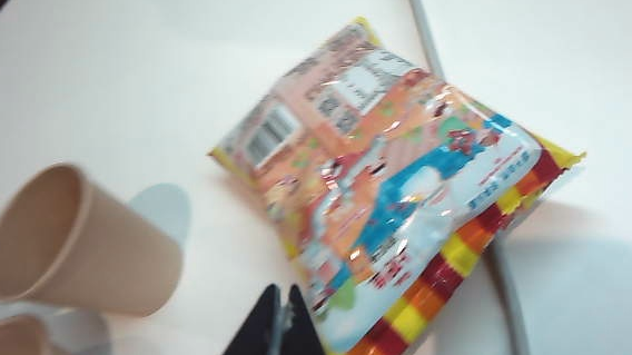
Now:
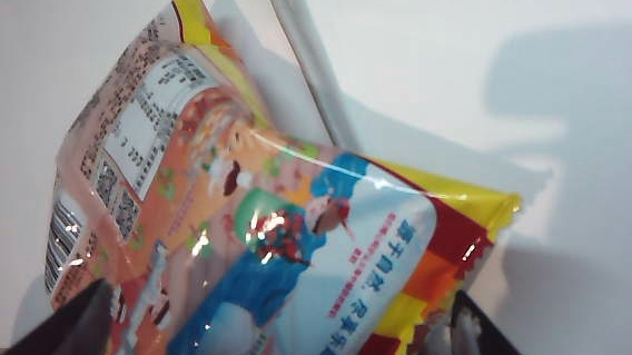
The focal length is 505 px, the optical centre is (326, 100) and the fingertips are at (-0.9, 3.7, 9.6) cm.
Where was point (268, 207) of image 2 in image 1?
[458, 126]
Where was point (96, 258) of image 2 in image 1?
[304, 147]
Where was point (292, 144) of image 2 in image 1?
[474, 102]
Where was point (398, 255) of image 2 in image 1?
[519, 166]
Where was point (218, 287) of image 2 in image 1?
[422, 158]
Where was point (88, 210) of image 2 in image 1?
[305, 119]
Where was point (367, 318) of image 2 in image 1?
[496, 192]
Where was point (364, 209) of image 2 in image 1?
[507, 140]
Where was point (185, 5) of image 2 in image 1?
[365, 26]
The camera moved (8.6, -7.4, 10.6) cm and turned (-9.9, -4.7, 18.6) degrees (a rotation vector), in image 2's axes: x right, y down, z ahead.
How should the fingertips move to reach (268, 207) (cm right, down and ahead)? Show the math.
In image 1: (458, 126)
Lens distortion: small
Without the rotation = (458, 126) rotated by (9.9, 4.7, -18.6) degrees = (492, -13)
Shift in x = 492 − 268 = 224 px
Pixels from centre = 492 − 326 = 166 px
Depth = (focal length × move right − pixels from centre × move ahead) / shift = (505 × 8.6 − 166 × 10.6) / 224 = (4343 − 1759.6) / 224 = 2583.4 / 224 = 11.5 cm
Right of the camera = (x − centre x) × depth / focal length = (268 − 326) × 11.5 / 505 = -1.3 cm
Down from the camera = (y − centre y) × depth / focal length = (207 − 100) × 11.5 / 505 = 2.4 cm
Offset = (right, down, depth) − fingertips = (-1.3, 2.4, 11.5) − (-0.9, 3.7, 9.6) = (-0.4, -1.3, 1.9) cm
Between the fingers? no
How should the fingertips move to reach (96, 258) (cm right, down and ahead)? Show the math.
In image 1: (304, 147)
Lens distortion: small
Without the rotation = (304, 147) rotated by (9.9, 4.7, -18.6) degrees = (347, 59)
Shift in x = 347 − 96 = 251 px
Pixels from centre = 347 − 326 = 21 px
Depth = (focal length × move right − pixels from centre × move ahead) / shift = (505 × 8.6 − 21 × 10.6) / 251 = (4343 − 222.6) / 251 = 4120.4 / 251 = 16.4 cm
Right of the camera = (x − centre x) × depth / focal length = (96 − 326) × 16.4 / 505 = -7.5 cm
Down from the camera = (y − centre y) × depth / focal length = (258 − 100) × 16.4 / 505 = 5.1 cm
Offset = (right, down, depth) − fingertips = (-7.5, 5.1, 16.4) − (-0.9, 3.7, 9.6) = (-6.6, 1.4, 6.8) cm
Between the fingers? no
